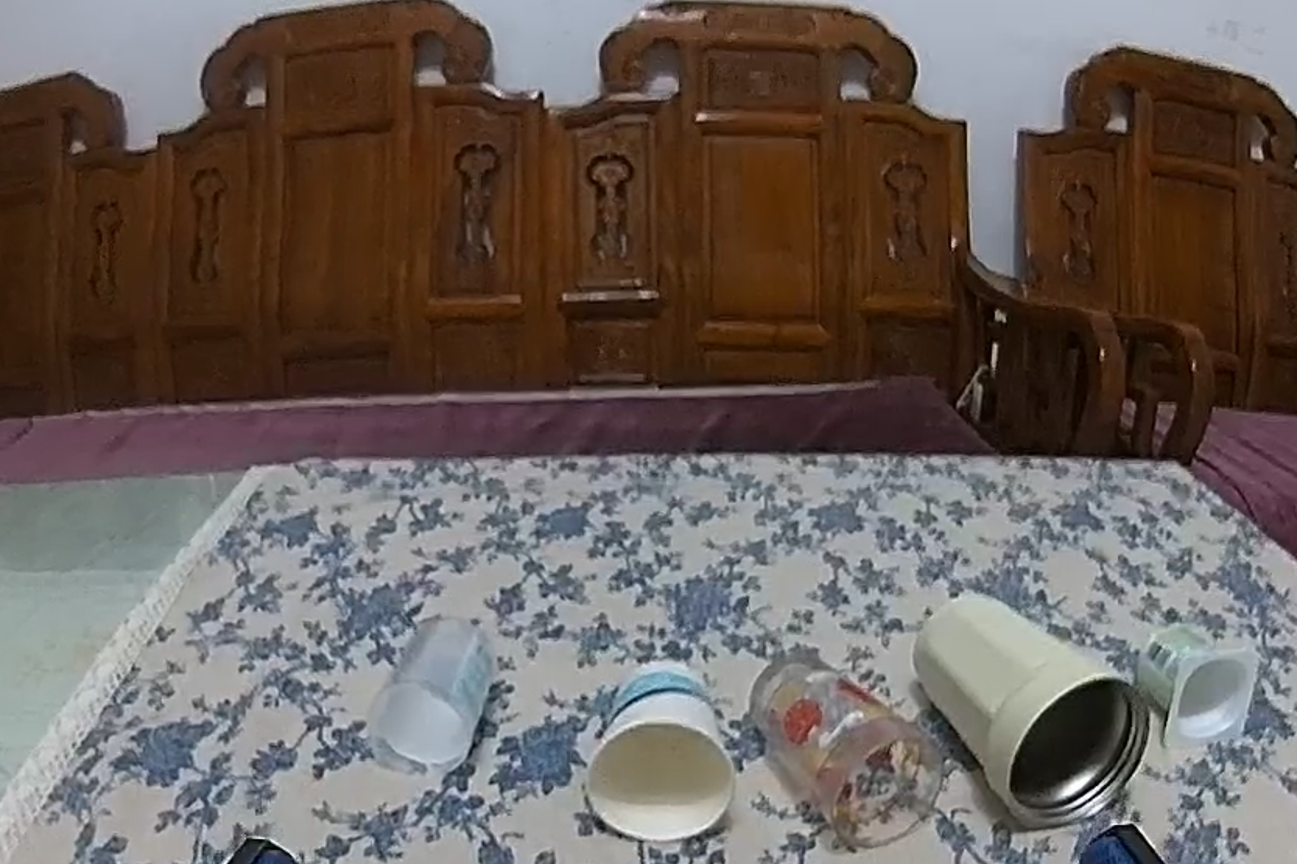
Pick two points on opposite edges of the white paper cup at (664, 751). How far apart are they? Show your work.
Physical span ≈ 6.3 cm
Edges: (594, 751), (726, 751)
Apparent span = 726 − 594 = 132 px
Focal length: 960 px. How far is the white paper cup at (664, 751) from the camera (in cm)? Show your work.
Depth = focal length × physical span / apparent span = 960 × 6.3 / 132 = 45.8 cm
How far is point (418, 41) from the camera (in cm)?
138.2
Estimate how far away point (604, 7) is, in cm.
139.1
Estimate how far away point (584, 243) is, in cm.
149.0
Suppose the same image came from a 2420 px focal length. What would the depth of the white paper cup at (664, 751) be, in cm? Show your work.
Depth = focal length × physical span / apparent span = 2420 × 6.3 / 132 = 115.5 cm
